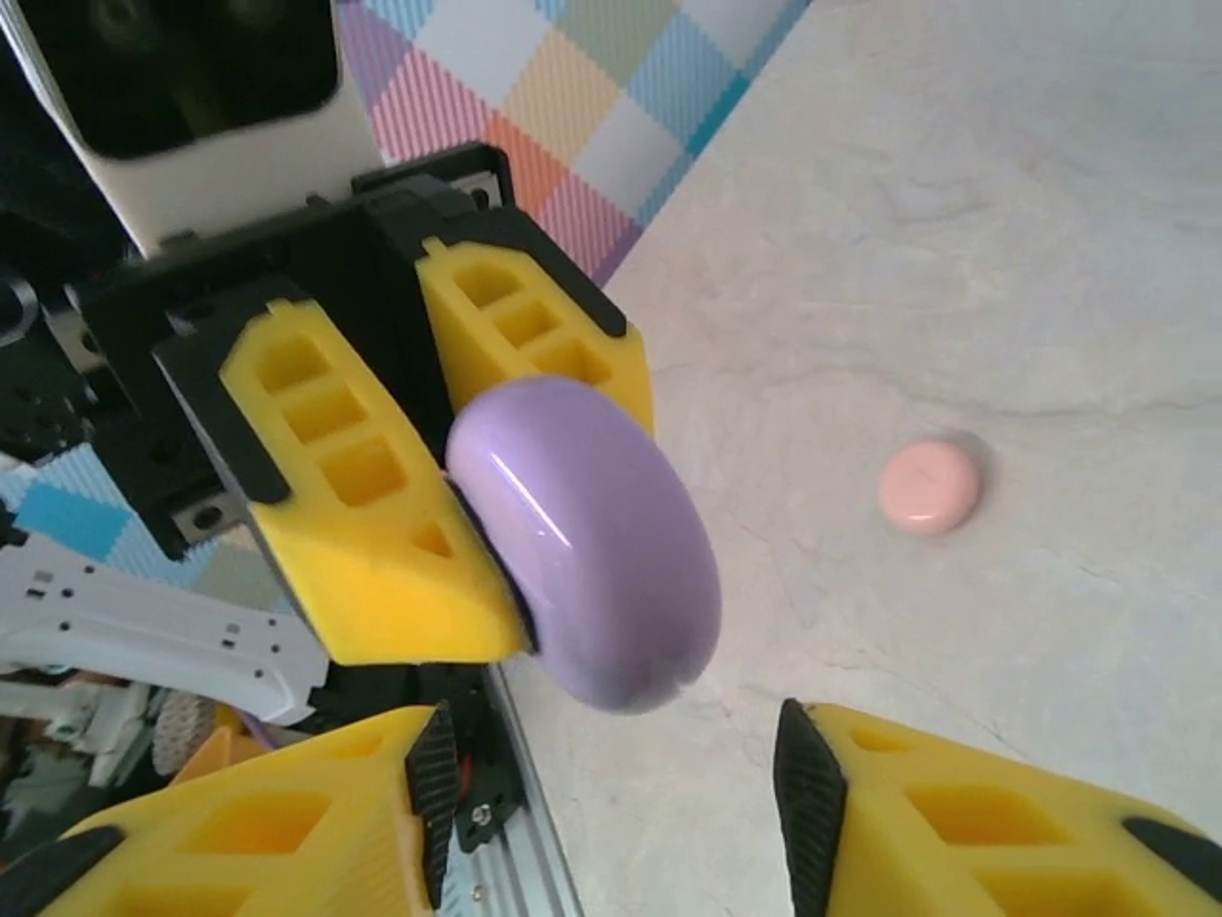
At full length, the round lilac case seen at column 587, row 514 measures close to 4.7 cm.
